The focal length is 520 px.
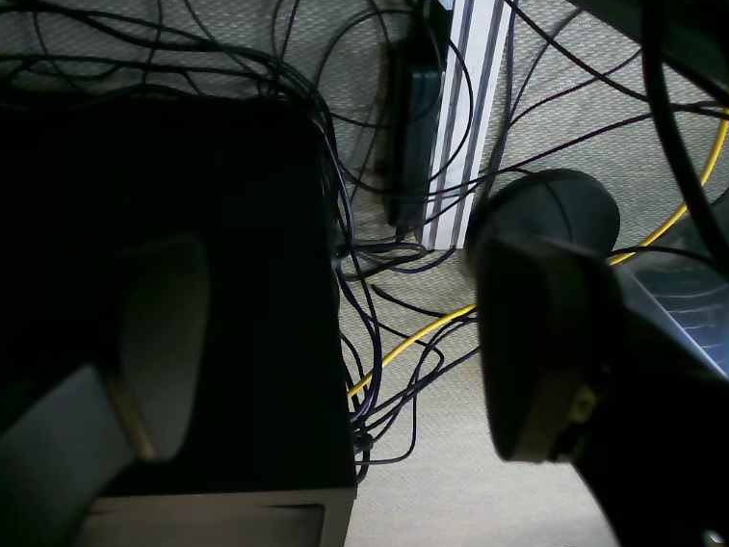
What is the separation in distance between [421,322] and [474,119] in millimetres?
348

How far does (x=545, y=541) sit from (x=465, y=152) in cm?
115.9

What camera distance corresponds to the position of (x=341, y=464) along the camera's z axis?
253 millimetres

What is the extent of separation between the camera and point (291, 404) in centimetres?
27.7

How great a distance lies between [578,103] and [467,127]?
0.168 metres

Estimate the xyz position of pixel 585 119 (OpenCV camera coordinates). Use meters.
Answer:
(0.284, -0.196, 0.686)

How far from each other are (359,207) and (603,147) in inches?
13.20

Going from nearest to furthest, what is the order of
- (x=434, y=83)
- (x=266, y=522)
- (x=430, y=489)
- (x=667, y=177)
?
(x=266, y=522) → (x=434, y=83) → (x=667, y=177) → (x=430, y=489)

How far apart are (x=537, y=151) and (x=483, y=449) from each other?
66.2 centimetres

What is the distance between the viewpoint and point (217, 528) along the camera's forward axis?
0.249 metres

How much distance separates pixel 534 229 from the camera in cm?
74.0

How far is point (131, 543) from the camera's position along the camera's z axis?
248 mm

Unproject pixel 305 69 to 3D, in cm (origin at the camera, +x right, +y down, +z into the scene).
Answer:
(-6.8, -23.3, 61.3)

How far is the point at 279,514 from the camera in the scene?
9.80 inches

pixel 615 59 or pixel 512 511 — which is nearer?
pixel 615 59

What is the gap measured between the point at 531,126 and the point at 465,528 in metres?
1.021

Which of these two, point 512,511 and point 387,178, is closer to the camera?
point 387,178

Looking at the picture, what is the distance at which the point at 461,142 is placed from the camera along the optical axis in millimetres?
611

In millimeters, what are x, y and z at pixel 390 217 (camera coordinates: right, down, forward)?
(34, -73, 690)

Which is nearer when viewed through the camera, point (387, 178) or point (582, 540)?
point (387, 178)

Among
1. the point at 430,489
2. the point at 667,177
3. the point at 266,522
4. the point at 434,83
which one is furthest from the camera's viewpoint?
the point at 430,489

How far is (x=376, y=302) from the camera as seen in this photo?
815 millimetres

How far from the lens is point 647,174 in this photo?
742 millimetres
